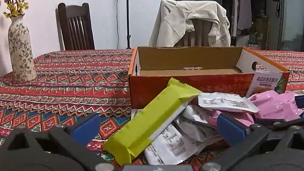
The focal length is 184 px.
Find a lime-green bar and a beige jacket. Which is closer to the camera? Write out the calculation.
Lime-green bar: pixel (151, 127), depth: about 22.1 cm
Beige jacket: pixel (190, 22), depth: about 128.6 cm
Compare the depths: 22.1 < 128.6
Answer: lime-green bar
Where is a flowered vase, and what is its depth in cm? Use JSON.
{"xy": [21, 55], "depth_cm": 40.3}
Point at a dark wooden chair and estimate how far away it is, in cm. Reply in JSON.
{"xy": [76, 26], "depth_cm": 101.6}
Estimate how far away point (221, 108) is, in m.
0.22
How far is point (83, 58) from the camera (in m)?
0.66
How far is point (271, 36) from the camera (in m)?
3.38
